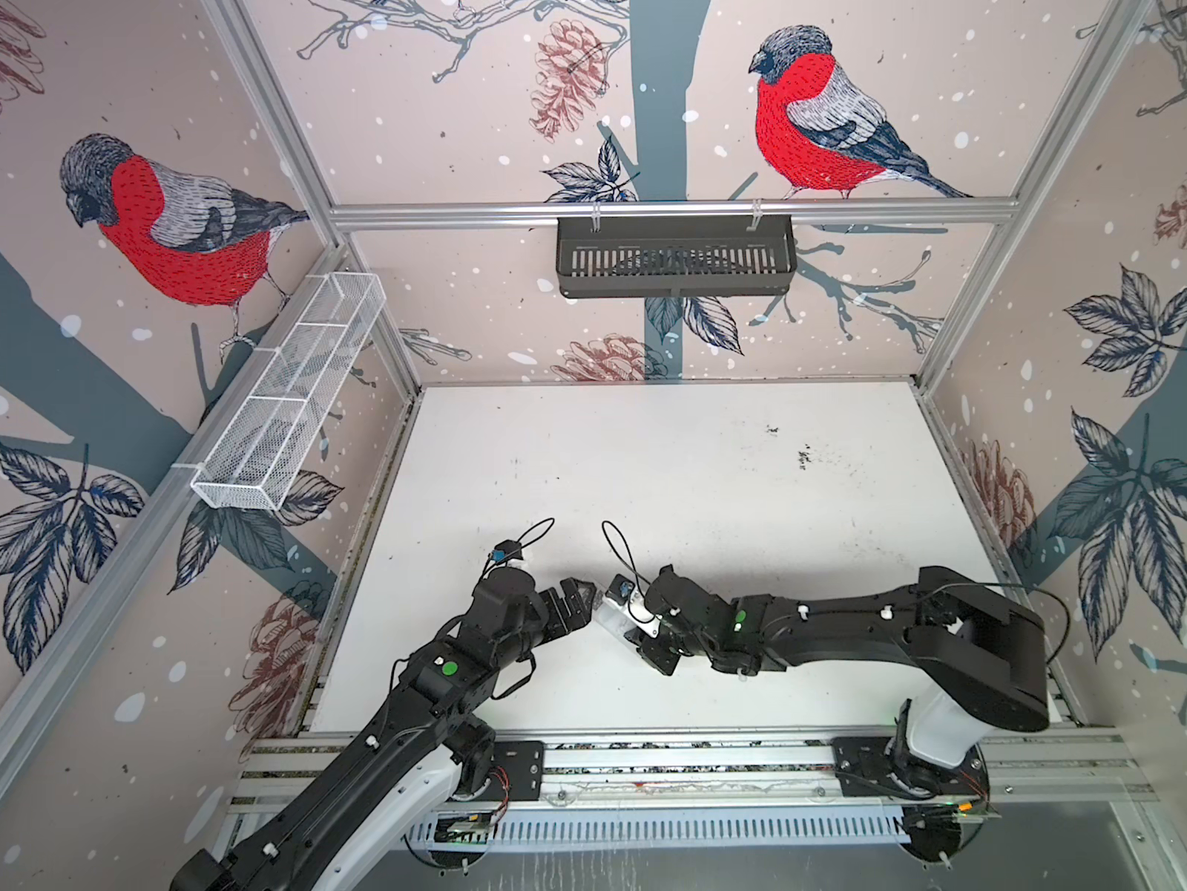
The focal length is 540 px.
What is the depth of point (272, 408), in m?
0.78
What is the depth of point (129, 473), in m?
0.61
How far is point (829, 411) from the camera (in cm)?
120.2
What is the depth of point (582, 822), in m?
0.71
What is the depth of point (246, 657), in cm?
77.8
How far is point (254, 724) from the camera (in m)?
0.79
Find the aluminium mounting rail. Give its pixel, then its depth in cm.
(1076, 768), 75.0 cm
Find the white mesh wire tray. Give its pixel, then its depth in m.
(253, 462), 0.722 m
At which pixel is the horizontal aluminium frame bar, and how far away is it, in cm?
(915, 213), 94.4 cm
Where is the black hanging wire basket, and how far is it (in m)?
(595, 255), 0.979 m
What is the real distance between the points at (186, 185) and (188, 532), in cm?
44.7
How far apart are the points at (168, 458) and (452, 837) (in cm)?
61.2
